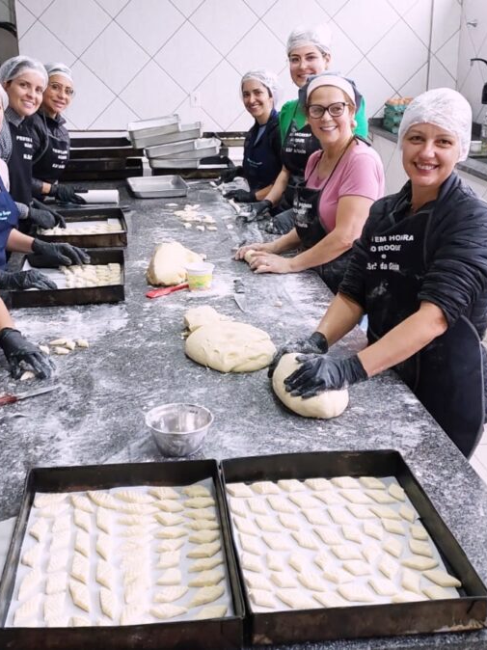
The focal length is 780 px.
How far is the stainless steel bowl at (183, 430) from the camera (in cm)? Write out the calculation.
Endpoints: (144, 420), (213, 420)
Real size ~ 15.1 cm
Apparent size = 213 - 144 = 69 px
Distance = focal length * real size / apparent size = 780 * 15.1 / 69 = 170.7 cm
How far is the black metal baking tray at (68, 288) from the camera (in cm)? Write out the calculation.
Endpoints: (1, 292), (124, 285)
Real size ~ 39.9 cm
Apparent size = sqrt((124 - 1)**2 + (292 - 285)**2) = 123 px
Distance = focal length * real size / apparent size = 780 * 39.9 / 123 = 253.0 cm
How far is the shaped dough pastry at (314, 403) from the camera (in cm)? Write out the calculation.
Endpoints: (277, 363), (342, 414)
Real size ~ 18.7 cm
Apparent size = sqrt((342 - 277)**2 + (414 - 363)**2) = 83 px
Distance = focal length * real size / apparent size = 780 * 18.7 / 83 = 175.7 cm
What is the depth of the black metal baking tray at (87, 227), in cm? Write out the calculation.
Endpoints: (36, 234), (128, 232)
Real size ~ 38.0 cm
Apparent size = sqrt((128 - 36)**2 + (234 - 232)**2) = 92 px
Distance = focal length * real size / apparent size = 780 * 38.0 / 92 = 322.2 cm
